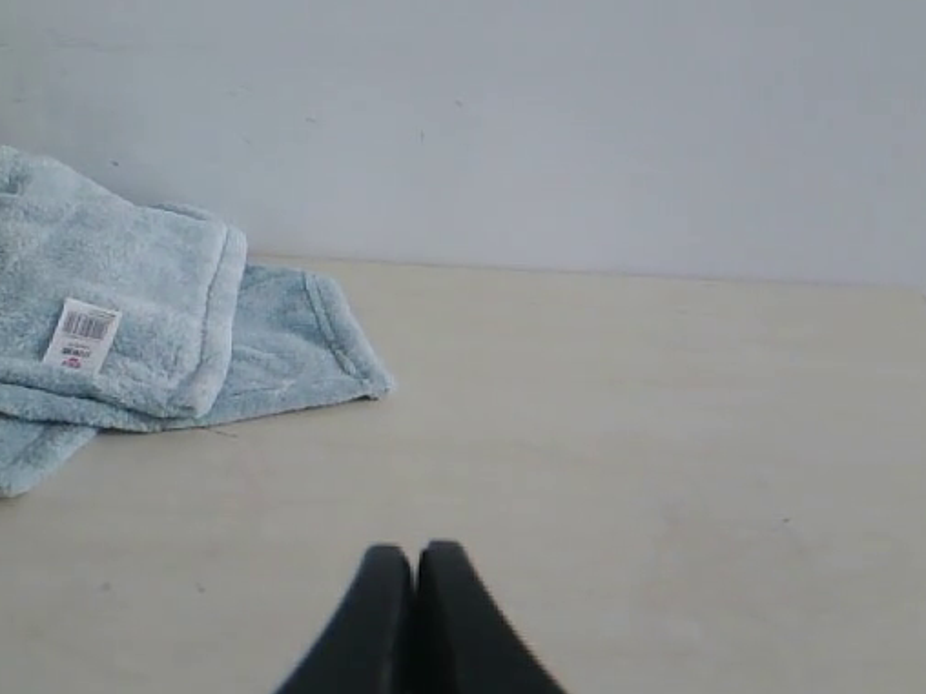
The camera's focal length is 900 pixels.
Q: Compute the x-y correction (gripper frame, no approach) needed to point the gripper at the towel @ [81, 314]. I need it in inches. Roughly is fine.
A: left 7 inches / down 3 inches
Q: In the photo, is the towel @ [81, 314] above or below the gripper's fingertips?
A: above
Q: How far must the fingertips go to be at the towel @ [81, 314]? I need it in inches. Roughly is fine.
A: 16 inches
